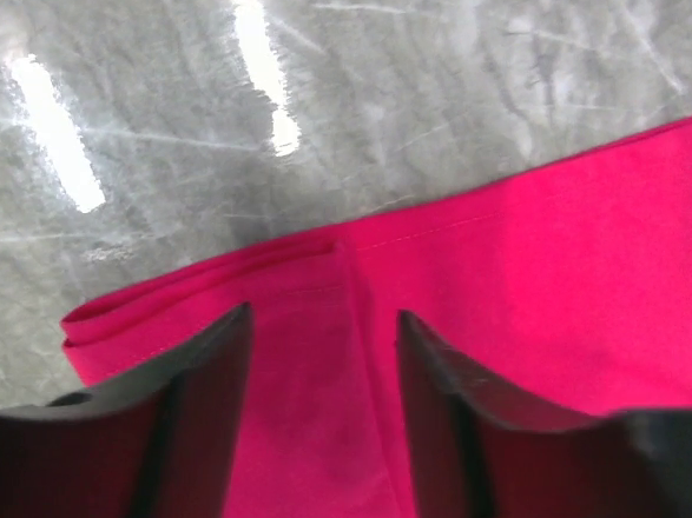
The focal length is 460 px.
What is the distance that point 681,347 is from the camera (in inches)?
9.29

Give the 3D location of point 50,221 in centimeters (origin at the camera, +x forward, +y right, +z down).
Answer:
(15.2, -9.9, -1.2)

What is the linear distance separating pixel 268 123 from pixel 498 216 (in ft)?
0.322

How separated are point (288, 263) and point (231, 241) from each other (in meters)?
0.022

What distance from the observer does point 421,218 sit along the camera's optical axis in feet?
0.591

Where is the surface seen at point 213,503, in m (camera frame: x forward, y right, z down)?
(0.108, -0.031, 0.058)

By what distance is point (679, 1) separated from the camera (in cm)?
18.3

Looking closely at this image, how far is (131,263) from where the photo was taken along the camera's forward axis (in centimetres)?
16.1

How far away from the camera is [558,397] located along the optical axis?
223 mm

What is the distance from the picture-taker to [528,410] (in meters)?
0.071

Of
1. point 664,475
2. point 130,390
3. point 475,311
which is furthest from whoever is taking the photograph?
point 475,311

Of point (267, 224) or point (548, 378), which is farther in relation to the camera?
point (548, 378)

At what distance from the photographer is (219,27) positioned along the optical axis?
5.83 inches

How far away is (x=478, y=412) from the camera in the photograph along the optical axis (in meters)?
0.069

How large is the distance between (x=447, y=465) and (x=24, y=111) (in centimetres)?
15.6

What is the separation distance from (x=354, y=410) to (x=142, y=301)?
97 millimetres

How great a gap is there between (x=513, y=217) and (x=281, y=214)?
9.5cm

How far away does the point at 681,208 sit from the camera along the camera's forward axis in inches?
8.29

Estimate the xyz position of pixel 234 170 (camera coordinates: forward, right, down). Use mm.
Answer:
(161, -39, -31)

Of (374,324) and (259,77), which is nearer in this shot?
(259,77)

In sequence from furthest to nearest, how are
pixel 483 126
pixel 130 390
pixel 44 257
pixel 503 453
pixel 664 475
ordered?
pixel 483 126 → pixel 44 257 → pixel 130 390 → pixel 503 453 → pixel 664 475
